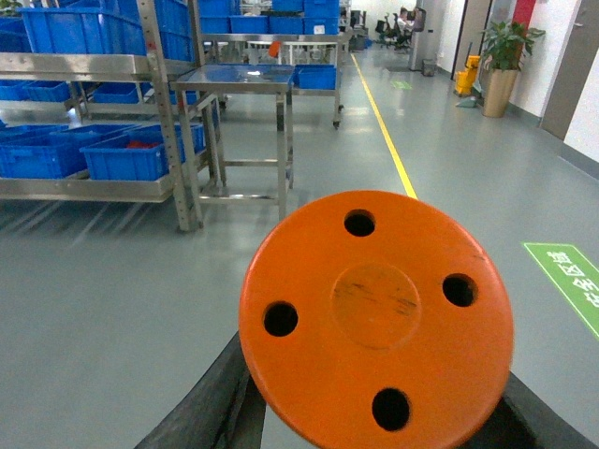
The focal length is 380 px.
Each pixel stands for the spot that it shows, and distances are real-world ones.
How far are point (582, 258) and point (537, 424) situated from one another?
2295 mm

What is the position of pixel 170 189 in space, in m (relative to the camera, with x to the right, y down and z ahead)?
(-0.678, -0.220, 1.889)

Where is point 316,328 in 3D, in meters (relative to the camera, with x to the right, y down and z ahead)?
(0.002, 0.017, 0.066)

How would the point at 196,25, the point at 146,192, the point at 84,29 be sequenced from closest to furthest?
the point at 84,29 → the point at 146,192 → the point at 196,25

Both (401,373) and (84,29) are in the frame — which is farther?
(84,29)

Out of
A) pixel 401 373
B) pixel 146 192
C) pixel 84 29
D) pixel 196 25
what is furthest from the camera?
pixel 196 25

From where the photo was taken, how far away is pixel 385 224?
0.220 feet

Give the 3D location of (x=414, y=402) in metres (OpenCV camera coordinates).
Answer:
(0.018, 0.028, 0.063)

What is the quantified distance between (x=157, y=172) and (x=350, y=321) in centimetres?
189.1

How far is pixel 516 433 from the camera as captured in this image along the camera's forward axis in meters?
0.066

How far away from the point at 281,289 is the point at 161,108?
1.836m

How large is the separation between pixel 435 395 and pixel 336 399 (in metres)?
0.017

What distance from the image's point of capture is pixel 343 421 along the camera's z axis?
0.063 meters

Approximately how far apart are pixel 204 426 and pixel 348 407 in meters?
0.025

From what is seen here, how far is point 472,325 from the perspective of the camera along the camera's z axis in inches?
2.54

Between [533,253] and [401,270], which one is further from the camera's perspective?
[533,253]

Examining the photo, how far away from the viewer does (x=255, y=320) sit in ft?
0.218

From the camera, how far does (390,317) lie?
65 mm

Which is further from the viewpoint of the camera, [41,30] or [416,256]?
[41,30]

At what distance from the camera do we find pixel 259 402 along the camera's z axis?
0.076m

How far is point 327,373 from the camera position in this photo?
0.065 meters

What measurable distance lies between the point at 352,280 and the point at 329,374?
17 mm

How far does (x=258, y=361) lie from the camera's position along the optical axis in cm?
6.6
